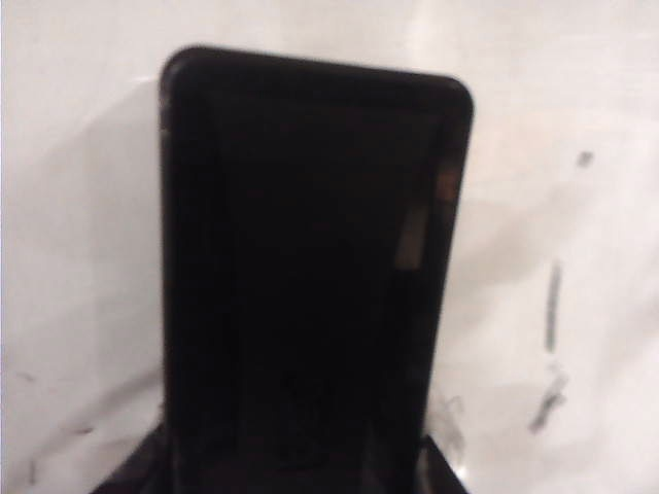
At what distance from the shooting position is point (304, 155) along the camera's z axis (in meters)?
0.085

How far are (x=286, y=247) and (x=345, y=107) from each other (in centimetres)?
2.8

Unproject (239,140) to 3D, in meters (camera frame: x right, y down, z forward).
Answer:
(-0.018, -0.019, 0.083)

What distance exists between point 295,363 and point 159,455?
29 millimetres

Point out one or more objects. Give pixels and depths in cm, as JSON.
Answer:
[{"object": "black eraser", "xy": [309, 277], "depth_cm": 9.0}]

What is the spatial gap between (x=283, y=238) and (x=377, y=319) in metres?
0.025

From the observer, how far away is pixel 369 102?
0.084 metres

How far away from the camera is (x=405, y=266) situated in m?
0.092

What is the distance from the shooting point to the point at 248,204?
0.086m

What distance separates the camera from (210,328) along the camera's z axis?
0.296 ft

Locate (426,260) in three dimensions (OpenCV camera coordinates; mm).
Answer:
(18, 3, 92)

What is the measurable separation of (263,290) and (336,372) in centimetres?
2.3

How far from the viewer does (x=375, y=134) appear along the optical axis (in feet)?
0.281

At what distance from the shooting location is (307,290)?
0.091 metres

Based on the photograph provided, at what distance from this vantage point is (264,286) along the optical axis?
9.0cm
